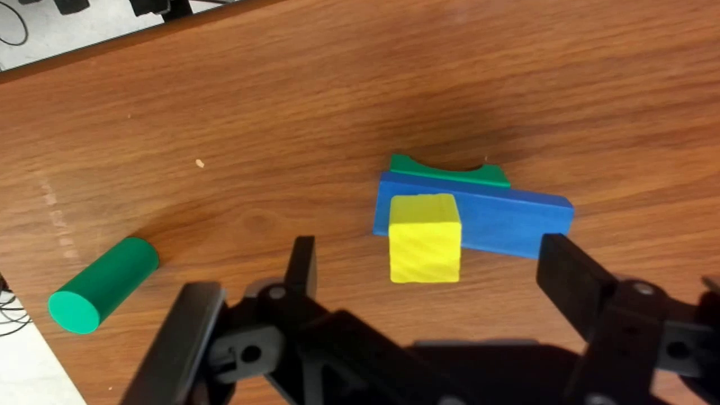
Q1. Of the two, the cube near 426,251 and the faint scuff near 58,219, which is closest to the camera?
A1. The cube.

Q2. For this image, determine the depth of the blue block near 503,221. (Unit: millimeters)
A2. Around 189 millimeters.

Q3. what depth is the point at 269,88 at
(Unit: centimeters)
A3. Around 22.1 centimeters.

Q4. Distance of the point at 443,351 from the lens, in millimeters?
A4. Around 94 millimeters.

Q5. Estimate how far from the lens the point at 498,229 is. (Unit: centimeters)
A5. Around 19.1 centimeters.

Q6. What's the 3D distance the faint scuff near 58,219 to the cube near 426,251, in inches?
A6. Around 10.0 inches.

